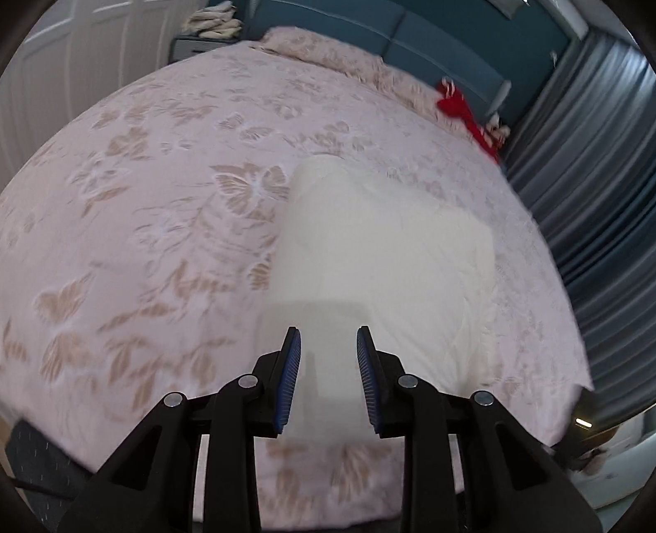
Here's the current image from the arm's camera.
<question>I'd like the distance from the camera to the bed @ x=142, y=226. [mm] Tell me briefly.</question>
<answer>From the viewpoint of this photo, the bed @ x=142, y=226 is 250 millimetres away.</answer>
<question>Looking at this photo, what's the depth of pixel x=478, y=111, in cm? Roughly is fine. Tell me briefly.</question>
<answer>Pixel x=478, y=111 is at a depth of 141 centimetres.</answer>
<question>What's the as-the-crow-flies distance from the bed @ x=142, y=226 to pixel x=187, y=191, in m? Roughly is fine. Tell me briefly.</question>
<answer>The 3D distance between the bed @ x=142, y=226 and pixel x=187, y=191 comes to 0.09 metres.</answer>
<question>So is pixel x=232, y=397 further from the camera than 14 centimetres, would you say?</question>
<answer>no</answer>
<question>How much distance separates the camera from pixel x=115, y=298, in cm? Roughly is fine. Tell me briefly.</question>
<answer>Along the camera's viewing axis, pixel x=115, y=298 is 19 centimetres out.</answer>
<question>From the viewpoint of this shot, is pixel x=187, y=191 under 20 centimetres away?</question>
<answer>no</answer>
